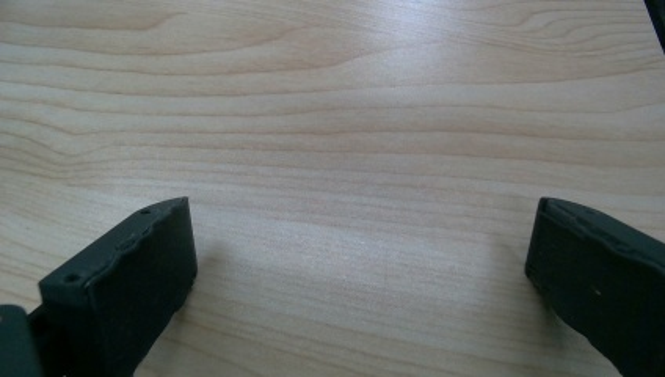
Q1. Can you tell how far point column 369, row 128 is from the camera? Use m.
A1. 0.119

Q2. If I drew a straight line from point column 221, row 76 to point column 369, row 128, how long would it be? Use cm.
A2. 6.0

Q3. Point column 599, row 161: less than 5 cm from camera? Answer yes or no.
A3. No.

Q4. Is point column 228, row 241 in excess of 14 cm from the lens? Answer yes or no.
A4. No.

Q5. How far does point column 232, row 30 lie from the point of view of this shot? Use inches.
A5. 5.5

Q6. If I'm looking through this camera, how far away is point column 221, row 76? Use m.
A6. 0.129

